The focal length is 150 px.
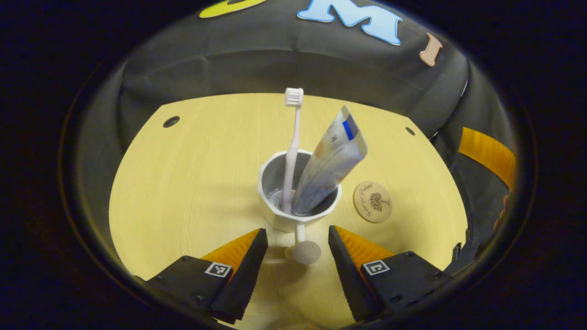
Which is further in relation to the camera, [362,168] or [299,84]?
[299,84]

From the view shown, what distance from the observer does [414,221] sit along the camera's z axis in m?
0.24

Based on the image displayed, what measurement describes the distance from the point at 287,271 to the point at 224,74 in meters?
0.63

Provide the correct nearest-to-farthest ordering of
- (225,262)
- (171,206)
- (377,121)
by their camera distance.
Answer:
(225,262) < (171,206) < (377,121)

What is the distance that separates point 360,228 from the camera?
22.1cm

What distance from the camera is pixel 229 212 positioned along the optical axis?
200 millimetres

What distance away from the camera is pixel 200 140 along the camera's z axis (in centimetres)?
27.4

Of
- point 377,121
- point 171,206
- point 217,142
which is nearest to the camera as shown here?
point 171,206

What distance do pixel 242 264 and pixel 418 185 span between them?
0.46 meters

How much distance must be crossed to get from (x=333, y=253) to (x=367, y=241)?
0.04 meters

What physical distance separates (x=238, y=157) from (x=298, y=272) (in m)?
0.25

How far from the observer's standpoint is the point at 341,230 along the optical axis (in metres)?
0.13

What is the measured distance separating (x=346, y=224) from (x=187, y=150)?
354mm

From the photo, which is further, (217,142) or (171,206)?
(217,142)

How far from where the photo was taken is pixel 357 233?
21.5 centimetres

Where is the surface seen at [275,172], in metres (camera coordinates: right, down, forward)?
(-0.023, 0.002, 0.176)

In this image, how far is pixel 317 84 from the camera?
44.6 centimetres

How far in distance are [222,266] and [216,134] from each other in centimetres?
30.9

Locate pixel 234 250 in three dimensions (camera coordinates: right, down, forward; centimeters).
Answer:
(-4.8, 7.3, 9.4)

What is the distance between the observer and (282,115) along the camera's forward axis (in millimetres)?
373

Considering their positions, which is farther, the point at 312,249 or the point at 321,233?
the point at 321,233

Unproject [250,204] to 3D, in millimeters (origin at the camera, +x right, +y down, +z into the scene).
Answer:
(-70, 60, 216)

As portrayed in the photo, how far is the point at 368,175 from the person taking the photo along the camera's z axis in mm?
296
